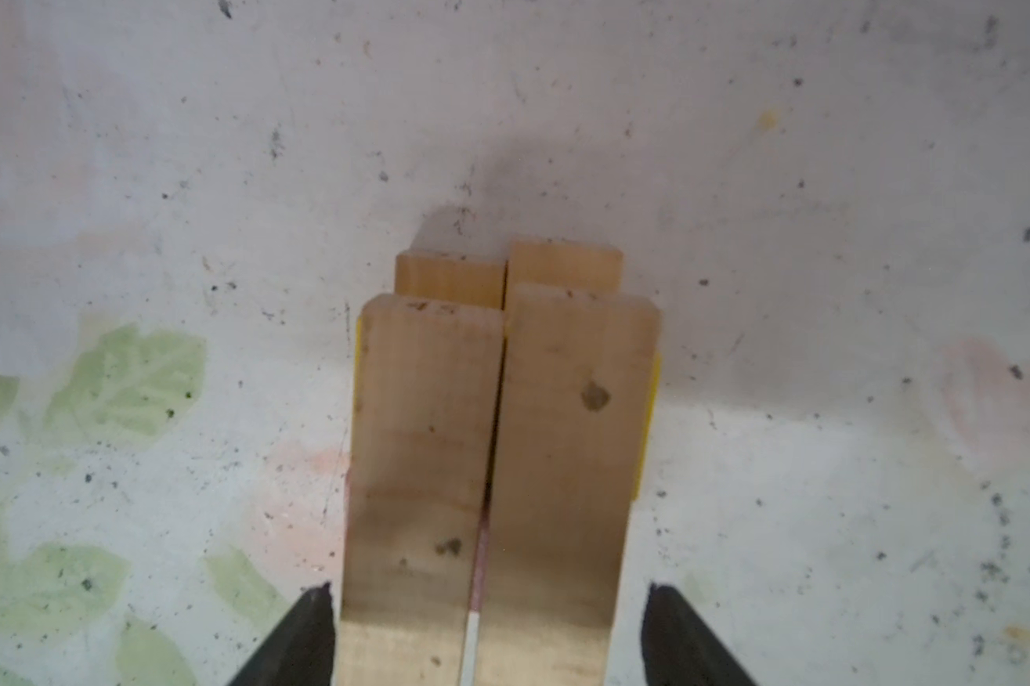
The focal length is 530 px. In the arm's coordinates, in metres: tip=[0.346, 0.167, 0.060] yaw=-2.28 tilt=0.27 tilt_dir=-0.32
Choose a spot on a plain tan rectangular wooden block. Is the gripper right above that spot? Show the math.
Plain tan rectangular wooden block: at (579, 359)
Going straight down, the gripper lands at: (485, 606)
Gap right in the picture ≈ 0.015 m
Gap up in the picture ≈ 0.044 m
Picture right, in the arm's axes = (cos(yaw), sin(yaw)) = (cos(-2.28), sin(-2.28)) = (-0.651, -0.759)
Picture up, in the arm's axes = (-sin(yaw), cos(yaw)) = (0.759, -0.651)
Move = gap right · picture right + gap up · picture up = 0.015 · (-0.651, -0.759) + 0.044 · (0.759, -0.651) = (0.024, -0.040) m
Goal = tip + move = (0.346, 0.167) + (0.024, -0.040) = (0.370, 0.127) m
Distance to move = √(0.024² + (-0.040)²) = 0.047 m
Lined up (within 0.02 m)? 0.047 ≥ 0.02, so no
